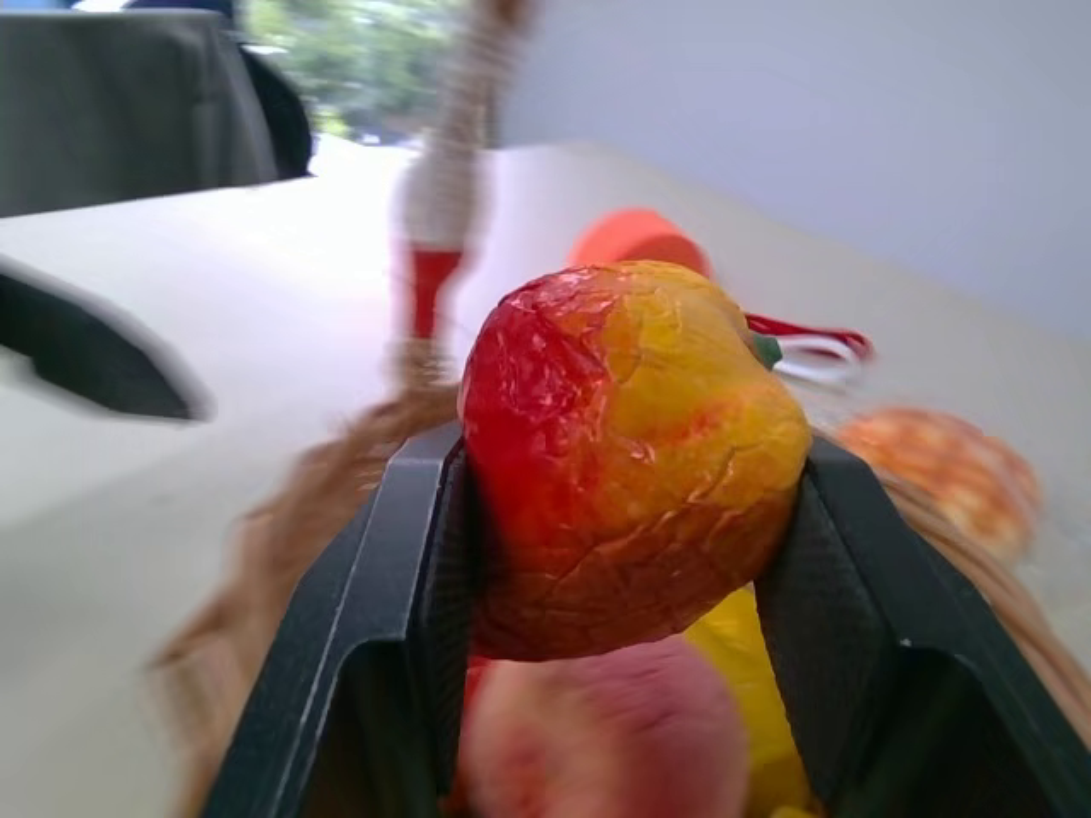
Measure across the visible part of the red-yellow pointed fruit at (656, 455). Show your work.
Real span ≈ 3.9 cm
Edge pixels: (470, 464), (808, 449)
Apparent span = sqrt((808 - 470)^2 + (464 - 449)^2) = 338 px
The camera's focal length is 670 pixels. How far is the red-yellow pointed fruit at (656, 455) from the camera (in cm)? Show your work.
Distance = focal length * real span / apparent span = 670 * 3.9 / 338 = 7.7 cm
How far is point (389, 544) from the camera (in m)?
0.066
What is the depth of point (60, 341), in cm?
16.5
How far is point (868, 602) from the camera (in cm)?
6.1
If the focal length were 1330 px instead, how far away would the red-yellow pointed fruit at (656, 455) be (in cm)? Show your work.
Distance = focal length * real span / apparent span = 1330 * 3.9 / 338 = 15.3 cm
